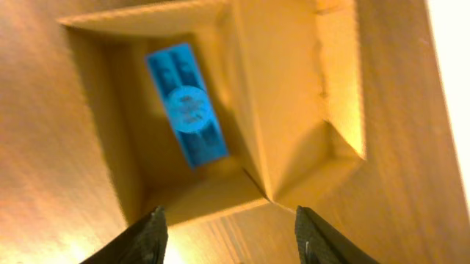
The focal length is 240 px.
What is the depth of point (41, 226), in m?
0.296
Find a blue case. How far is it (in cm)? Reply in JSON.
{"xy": [172, 63], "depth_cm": 27.6}
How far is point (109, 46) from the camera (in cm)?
27.3
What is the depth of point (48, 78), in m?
0.270
